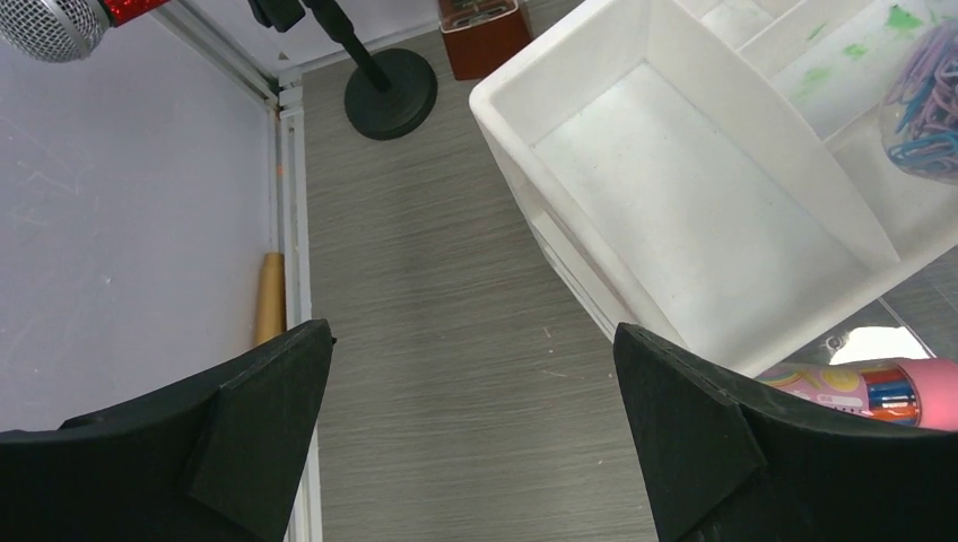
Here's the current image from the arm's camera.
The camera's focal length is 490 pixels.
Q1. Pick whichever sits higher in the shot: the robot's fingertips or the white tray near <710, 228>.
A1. the white tray near <710, 228>

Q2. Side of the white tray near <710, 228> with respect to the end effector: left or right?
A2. right

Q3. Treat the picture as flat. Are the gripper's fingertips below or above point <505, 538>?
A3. above

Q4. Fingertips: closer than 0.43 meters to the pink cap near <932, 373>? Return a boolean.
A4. true

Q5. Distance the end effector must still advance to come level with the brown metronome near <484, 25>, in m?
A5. 0.407 meters

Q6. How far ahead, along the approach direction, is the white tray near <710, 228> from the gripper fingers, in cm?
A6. 8.7 centimeters

